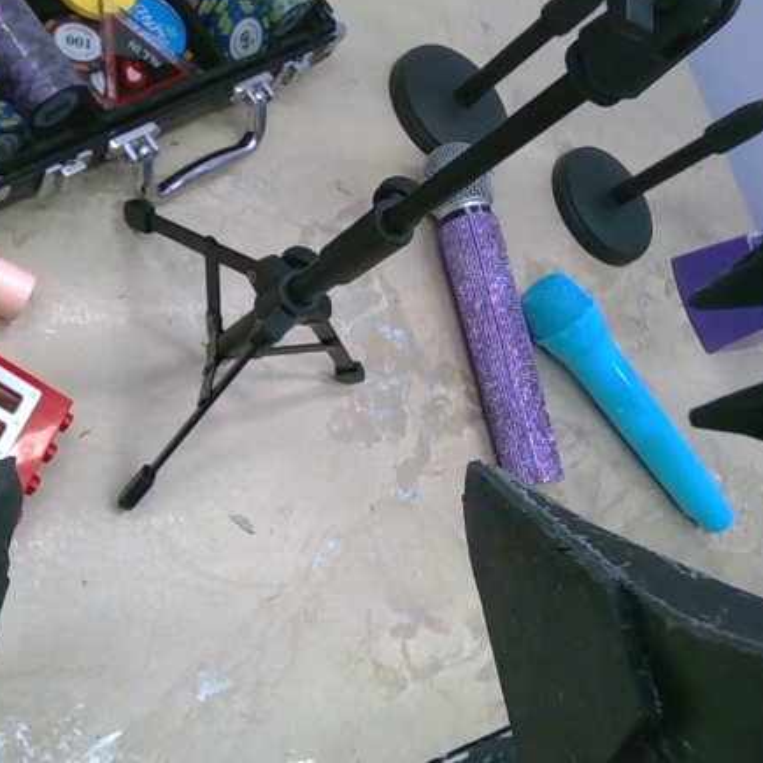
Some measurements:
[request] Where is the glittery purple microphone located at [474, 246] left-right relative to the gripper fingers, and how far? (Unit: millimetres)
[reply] Right by 137 millimetres.
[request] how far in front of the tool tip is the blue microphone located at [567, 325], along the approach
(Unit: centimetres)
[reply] 27.6 centimetres.
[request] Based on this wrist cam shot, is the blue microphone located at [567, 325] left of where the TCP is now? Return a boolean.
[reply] False
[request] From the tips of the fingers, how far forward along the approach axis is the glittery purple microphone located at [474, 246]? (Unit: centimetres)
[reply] 30.4 centimetres.
